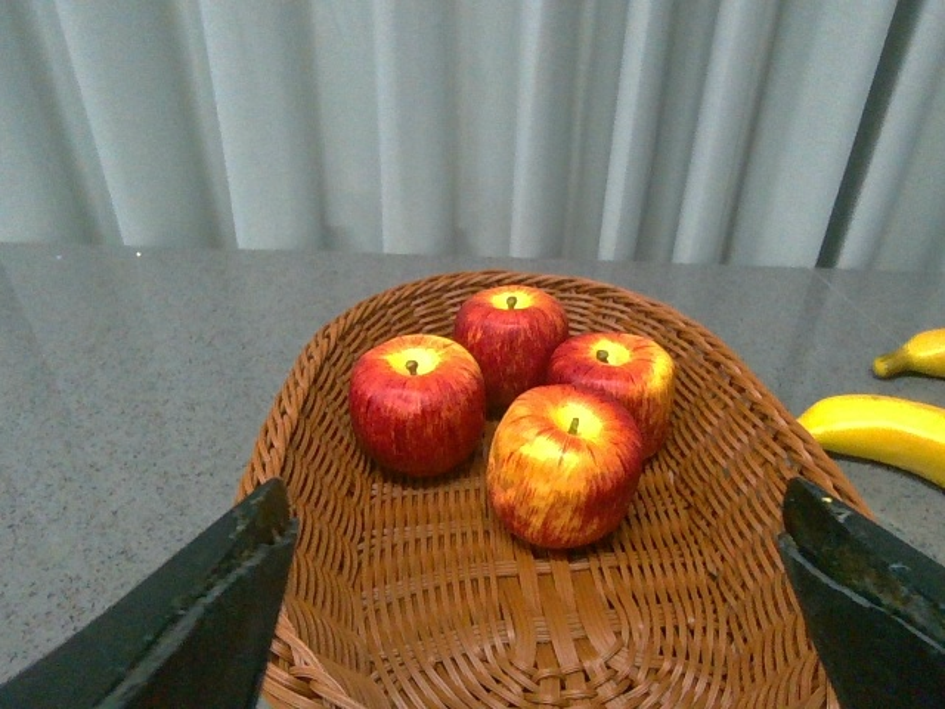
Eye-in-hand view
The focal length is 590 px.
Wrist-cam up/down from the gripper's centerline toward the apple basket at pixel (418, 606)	down
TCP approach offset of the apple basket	8.4 cm
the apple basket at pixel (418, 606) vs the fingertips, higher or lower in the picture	lower
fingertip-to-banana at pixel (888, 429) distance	32.8 cm
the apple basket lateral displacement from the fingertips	3.1 cm left
